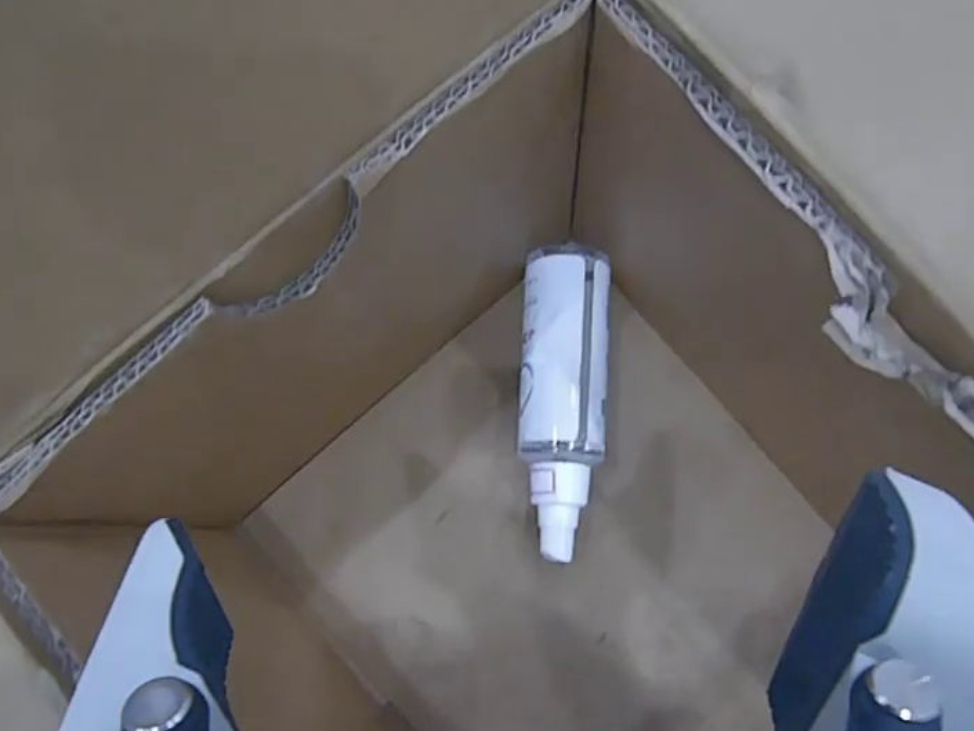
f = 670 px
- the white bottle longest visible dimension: 5 in
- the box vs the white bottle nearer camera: the box
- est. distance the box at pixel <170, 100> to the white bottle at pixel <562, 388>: 7 in
